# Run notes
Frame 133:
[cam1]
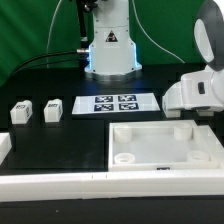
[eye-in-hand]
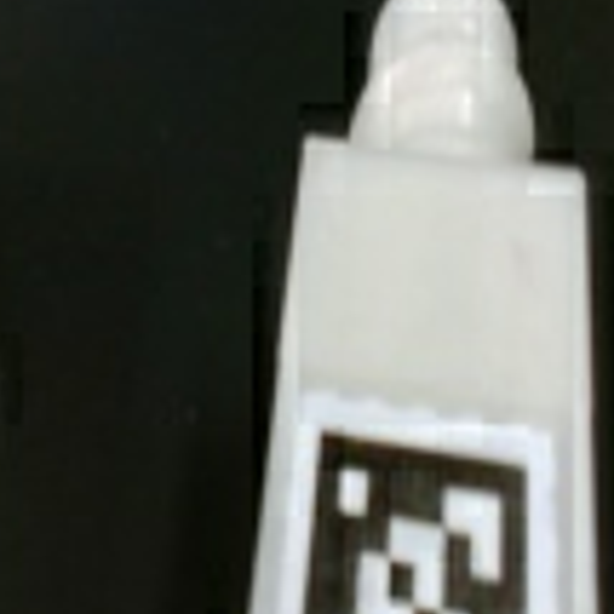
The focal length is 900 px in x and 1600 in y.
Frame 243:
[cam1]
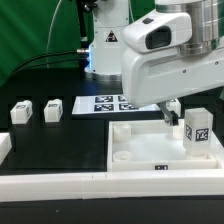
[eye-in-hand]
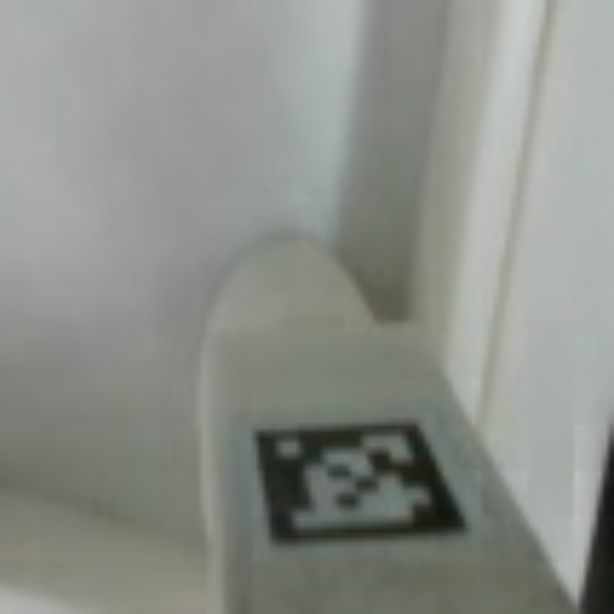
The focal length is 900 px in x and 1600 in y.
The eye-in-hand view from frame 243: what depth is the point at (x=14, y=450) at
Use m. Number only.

0.158

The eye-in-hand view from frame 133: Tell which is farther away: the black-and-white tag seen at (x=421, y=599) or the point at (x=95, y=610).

point at (x=95, y=610)

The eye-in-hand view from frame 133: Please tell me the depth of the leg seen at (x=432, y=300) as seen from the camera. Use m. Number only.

0.090

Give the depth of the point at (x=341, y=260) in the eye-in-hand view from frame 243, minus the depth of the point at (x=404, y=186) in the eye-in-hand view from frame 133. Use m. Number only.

0.066

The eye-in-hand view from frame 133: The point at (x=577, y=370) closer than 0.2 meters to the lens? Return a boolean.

true

